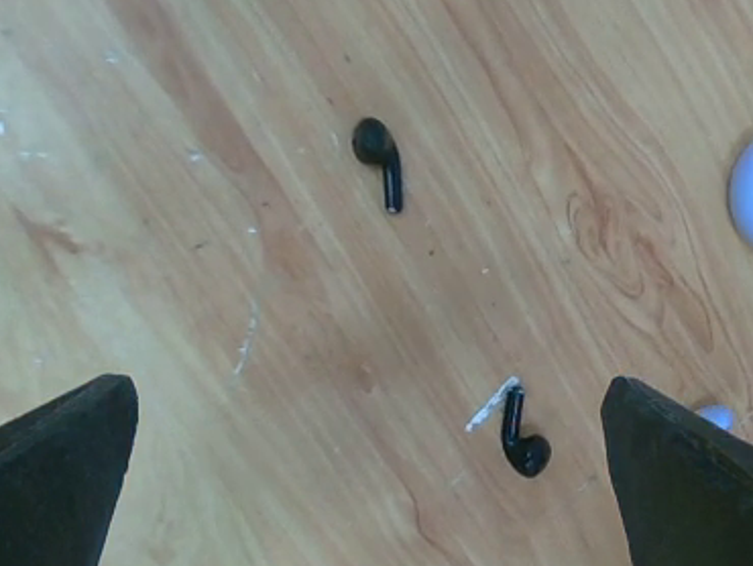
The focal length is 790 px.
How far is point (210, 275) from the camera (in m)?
0.260
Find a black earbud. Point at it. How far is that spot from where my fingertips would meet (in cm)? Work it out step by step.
Where the fingertips would meet: at (366, 398), depth ≈ 14.9 cm
Black earbud: at (373, 141), depth ≈ 26.1 cm
Forward = object depth - fingertip depth = 26.1 - 14.9 = 11.2 cm
Right of the fingertips ≈ -0.3 cm
Down from the fingertips ≈ -7.0 cm
Total distance = √(forward² + right² + down²) = √(11.2² + (-0.3)² + (-7.0)²) = 13.2 cm
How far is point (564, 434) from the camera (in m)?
0.294
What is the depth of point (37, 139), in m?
0.245
